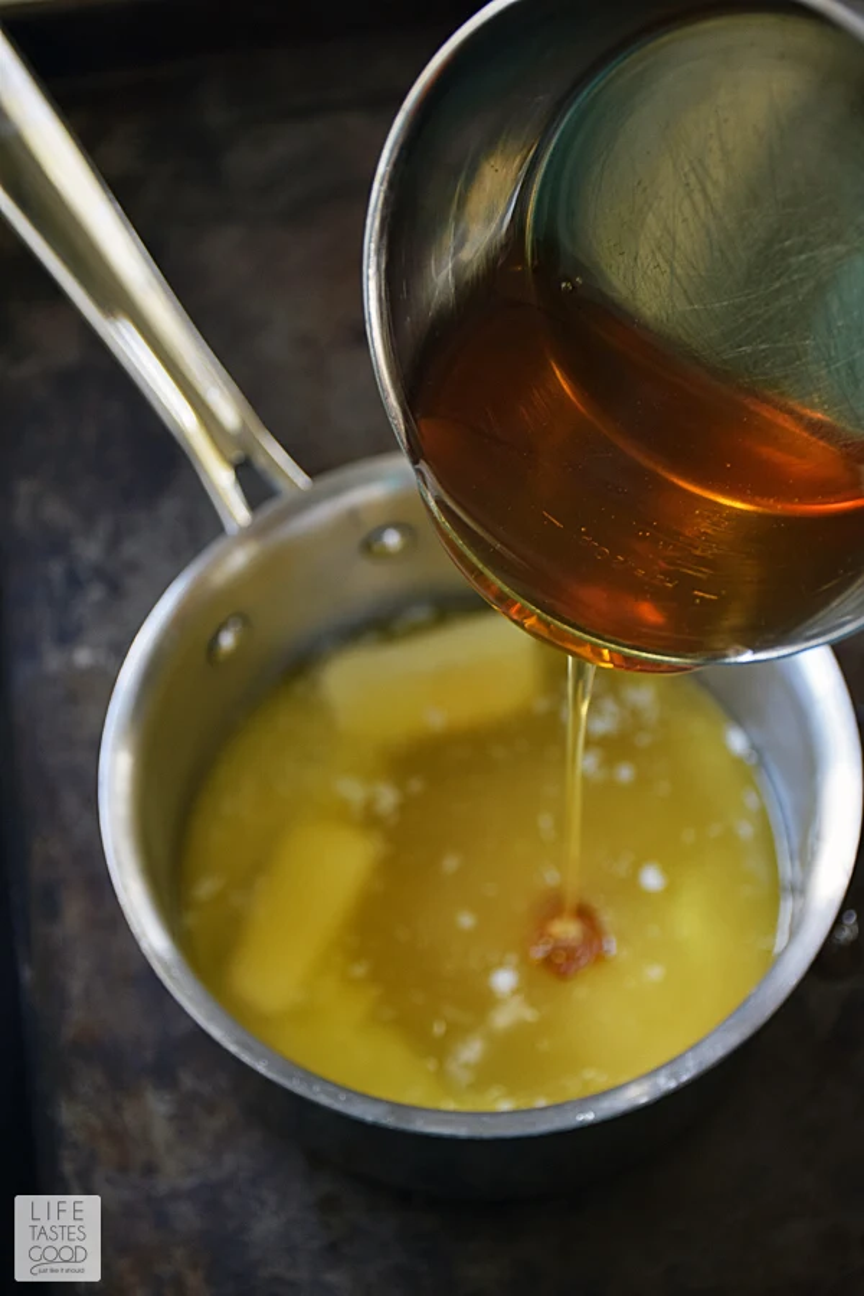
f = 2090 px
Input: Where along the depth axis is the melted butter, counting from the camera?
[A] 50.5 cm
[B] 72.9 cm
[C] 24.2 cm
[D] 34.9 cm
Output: [A] 50.5 cm
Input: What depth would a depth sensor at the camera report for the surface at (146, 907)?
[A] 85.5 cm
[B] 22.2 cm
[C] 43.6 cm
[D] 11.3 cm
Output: [C] 43.6 cm
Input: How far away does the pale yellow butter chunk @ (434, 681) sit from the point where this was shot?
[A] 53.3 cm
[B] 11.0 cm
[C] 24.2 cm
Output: [A] 53.3 cm
